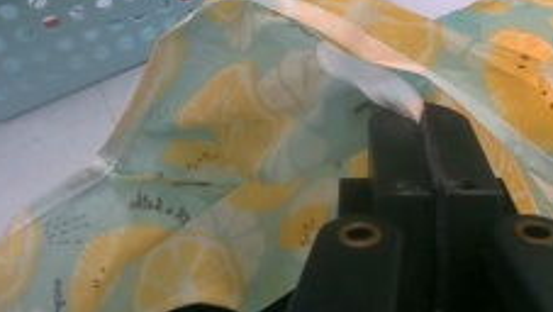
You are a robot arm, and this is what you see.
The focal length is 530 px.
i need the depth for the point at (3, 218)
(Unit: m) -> Somewhere near 0.307 metres.
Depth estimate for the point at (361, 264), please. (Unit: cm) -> Roughly 6.6 centimetres from the viewpoint.
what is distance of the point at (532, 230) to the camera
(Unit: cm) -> Estimated at 7.0 centimetres.
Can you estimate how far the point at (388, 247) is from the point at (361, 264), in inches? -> 0.2 inches or so.
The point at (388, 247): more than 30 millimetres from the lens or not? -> yes
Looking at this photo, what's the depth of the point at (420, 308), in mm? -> Approximately 80 millimetres.
